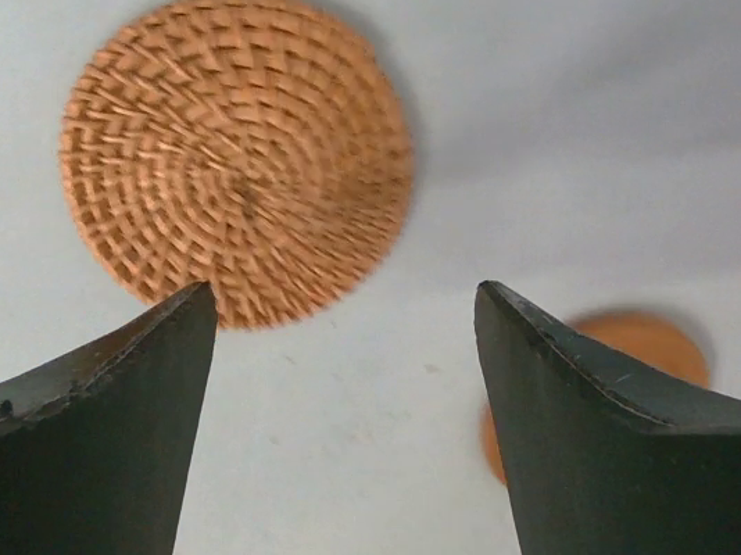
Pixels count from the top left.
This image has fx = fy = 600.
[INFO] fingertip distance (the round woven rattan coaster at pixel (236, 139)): 55 mm.
